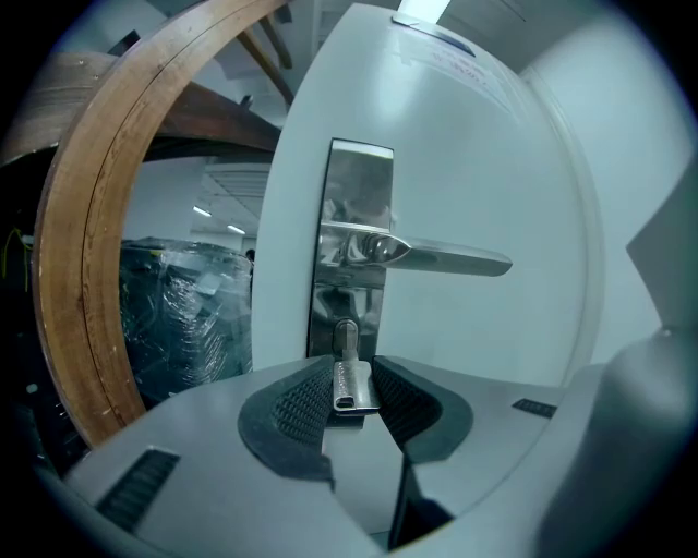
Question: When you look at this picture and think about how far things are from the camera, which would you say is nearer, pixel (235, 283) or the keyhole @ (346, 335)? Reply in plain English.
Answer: The keyhole @ (346, 335) is in front.

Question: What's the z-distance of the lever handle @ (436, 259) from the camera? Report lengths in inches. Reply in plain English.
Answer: I'd say 4.3 in.

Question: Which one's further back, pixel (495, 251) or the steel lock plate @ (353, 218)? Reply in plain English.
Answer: I think pixel (495, 251).

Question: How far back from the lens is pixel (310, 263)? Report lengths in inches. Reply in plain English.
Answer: Estimated at 5.7 in.

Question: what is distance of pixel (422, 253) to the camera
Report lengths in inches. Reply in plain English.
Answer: 4.2 in from the camera.

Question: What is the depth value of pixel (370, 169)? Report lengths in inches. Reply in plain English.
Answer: I'd say 5.7 in.

